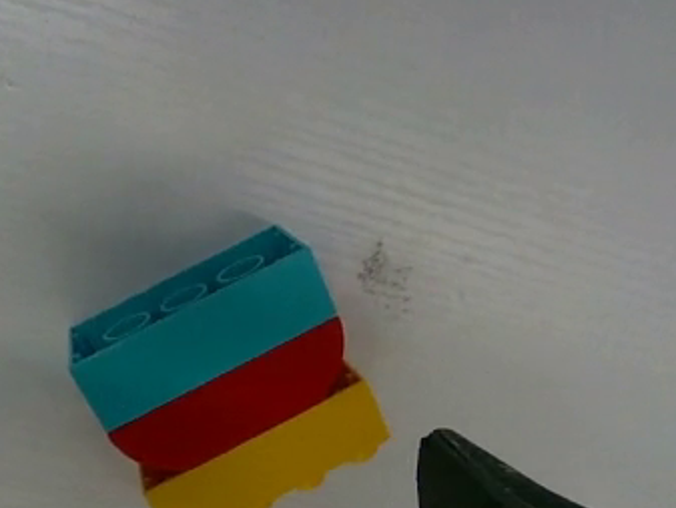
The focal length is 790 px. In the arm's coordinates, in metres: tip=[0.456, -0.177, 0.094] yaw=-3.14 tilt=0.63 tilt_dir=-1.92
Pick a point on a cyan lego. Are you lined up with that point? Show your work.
Cyan lego: at (253, 296)
Where the gripper would land if lowered straight down: (161, 378)
Error right in the image ≈ 0.022 m
Error up in the image ≈ 0.019 m
Image right, in the arm's axes = (cos(yaw), sin(yaw)) = (cos(-3.14), sin(-3.14)) = (-1.000, -0.002)
Image up, in the arm's axes = (-sin(yaw), cos(yaw)) = (0.002, -1.000)
Move = error right · image right + error up · image up = 0.022 · (-1.000, -0.002) + 0.019 · (0.002, -1.000) = (-0.022, -0.019) m
Target = tip + move = (0.456, -0.177) + (-0.022, -0.019) = (0.434, -0.196) m
Length of the move = √((-0.022)² + (-0.019)²) = 0.029 m
Lined up (within 0.02 m)? 0.029 ≥ 0.02, so no
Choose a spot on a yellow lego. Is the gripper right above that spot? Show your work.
Yellow lego: at (342, 430)
Where the gripper would land if lowered straight down: (161, 378)
Error right in the image ≈ 0.045 m
Error up in the image ≈ -0.017 m
Image right, in the arm's axes = (cos(yaw), sin(yaw)) = (cos(-3.14), sin(-3.14)) = (-1.000, -0.002)
Image up, in the arm's axes = (-sin(yaw), cos(yaw)) = (0.002, -1.000)
Move = error right · image right + error up · image up = 0.045 · (-1.000, -0.002) + (-0.017) · (0.002, -1.000) = (-0.045, 0.017) m
Target = tip + move = (0.456, -0.177) + (-0.045, 0.017) = (0.411, -0.160) m
Length of the move = √((-0.045)² + 0.017²) = 0.048 m
Lined up (within 0.02 m)? 0.048 ≥ 0.02, so no
